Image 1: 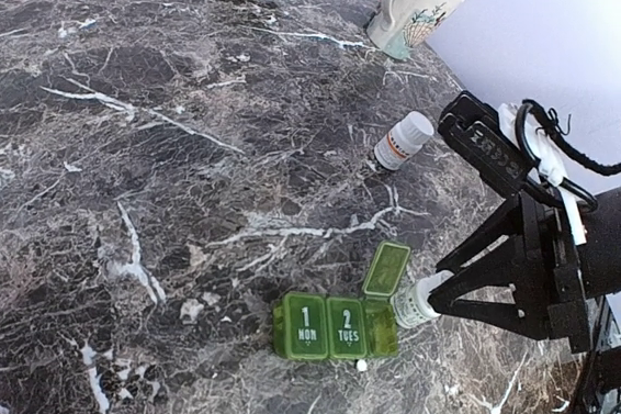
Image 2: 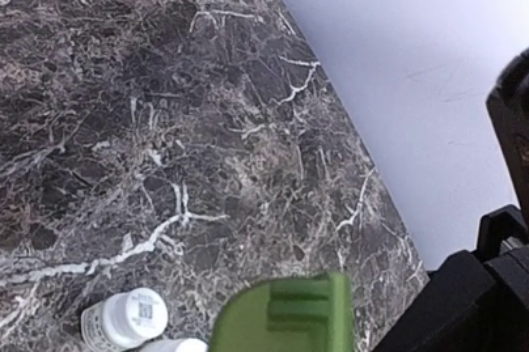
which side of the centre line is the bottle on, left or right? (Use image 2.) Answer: left
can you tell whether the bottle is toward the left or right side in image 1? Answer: right
